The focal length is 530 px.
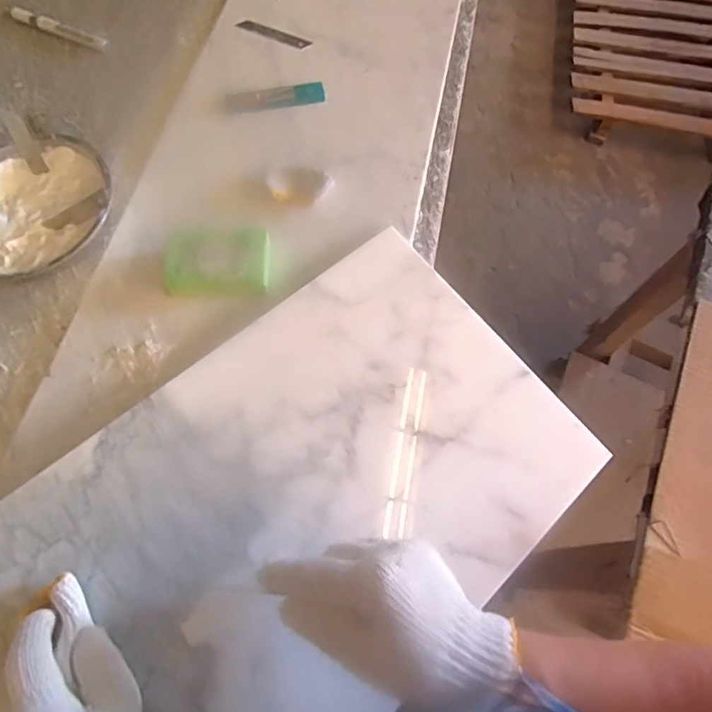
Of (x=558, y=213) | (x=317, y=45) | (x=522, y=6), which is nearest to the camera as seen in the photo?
(x=317, y=45)

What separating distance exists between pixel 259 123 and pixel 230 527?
1.371 ft

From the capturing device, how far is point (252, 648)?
16.19 inches

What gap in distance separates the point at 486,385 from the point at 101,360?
354mm

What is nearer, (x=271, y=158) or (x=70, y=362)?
(x=70, y=362)

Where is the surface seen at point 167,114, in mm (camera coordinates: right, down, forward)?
(-217, -279, 591)

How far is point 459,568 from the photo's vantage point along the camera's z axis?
0.438 m

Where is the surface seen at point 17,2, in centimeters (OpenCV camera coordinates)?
(-44.3, -46.4, 66.2)

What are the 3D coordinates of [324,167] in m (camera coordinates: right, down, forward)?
(-0.033, -0.203, 0.548)

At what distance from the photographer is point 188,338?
499mm

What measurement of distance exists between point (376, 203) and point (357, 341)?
161mm

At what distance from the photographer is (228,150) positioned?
0.553m

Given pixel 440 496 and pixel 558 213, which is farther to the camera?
pixel 558 213

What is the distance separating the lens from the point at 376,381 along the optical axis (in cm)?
47.8

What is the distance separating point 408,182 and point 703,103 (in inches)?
56.93

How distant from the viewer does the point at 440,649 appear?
312mm

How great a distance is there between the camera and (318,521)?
1.446 ft

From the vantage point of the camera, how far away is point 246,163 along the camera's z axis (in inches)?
21.47

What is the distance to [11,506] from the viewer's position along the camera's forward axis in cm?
41.5

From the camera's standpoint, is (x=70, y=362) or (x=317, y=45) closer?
(x=70, y=362)

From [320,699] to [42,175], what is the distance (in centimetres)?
53.8

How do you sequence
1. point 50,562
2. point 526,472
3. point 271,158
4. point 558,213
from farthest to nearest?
point 558,213
point 271,158
point 526,472
point 50,562

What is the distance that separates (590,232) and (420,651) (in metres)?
1.375
